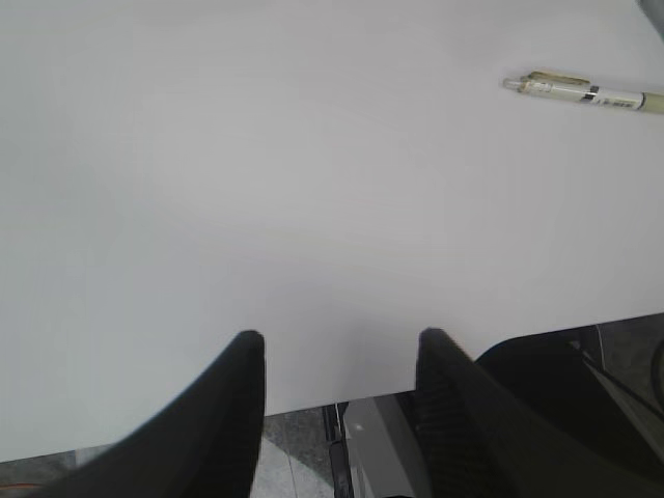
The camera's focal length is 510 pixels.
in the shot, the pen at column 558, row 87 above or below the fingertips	above
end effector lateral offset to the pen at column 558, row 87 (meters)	0.15 to the right
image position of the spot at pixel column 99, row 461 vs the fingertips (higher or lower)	lower
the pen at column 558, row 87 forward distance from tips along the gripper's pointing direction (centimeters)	26
